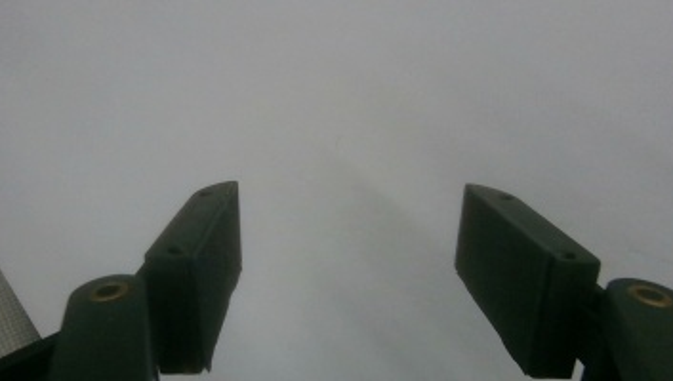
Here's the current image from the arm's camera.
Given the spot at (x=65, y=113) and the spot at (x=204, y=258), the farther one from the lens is the spot at (x=65, y=113).
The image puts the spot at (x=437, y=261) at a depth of one hundred seventy-eight millimetres.
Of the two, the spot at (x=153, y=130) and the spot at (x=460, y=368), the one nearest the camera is the spot at (x=460, y=368).
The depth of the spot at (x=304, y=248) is one hundred eighty-four millimetres.
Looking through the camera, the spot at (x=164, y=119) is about two hundred sixteen millimetres away.
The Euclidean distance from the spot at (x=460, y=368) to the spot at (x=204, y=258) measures one hundred twenty-eight millimetres.
